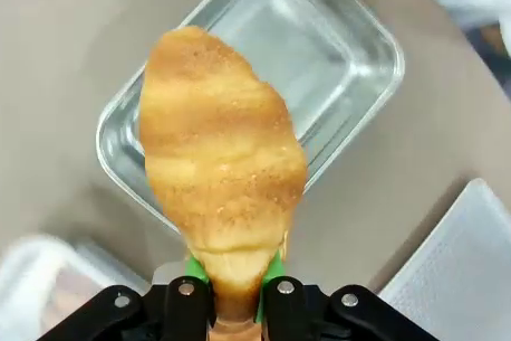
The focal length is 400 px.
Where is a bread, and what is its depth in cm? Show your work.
Pixel: (220, 148)
Edge pixels: (163, 36), (273, 256)
Size in pixels = √((273 - 163)² + (256 - 36)²) = 246 px
Physical size ≈ 7.1 cm
Distance = focal length · physical size / size in pixels = 400 · 7.1 / 246 = 11.5 cm
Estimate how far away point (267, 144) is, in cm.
11.2
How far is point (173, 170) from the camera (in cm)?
10.9
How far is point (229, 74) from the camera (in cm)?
11.2
